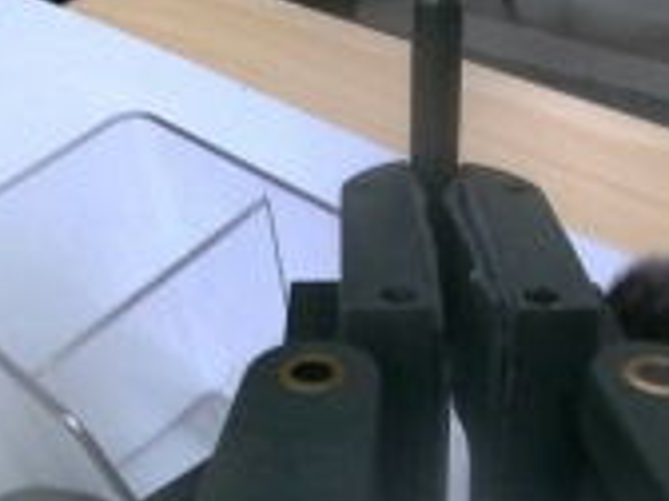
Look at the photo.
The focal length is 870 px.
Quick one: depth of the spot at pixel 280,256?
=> Approx. 17.9 cm
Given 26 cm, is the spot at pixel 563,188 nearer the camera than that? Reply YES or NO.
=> NO
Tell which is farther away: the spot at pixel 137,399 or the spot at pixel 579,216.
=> The spot at pixel 579,216
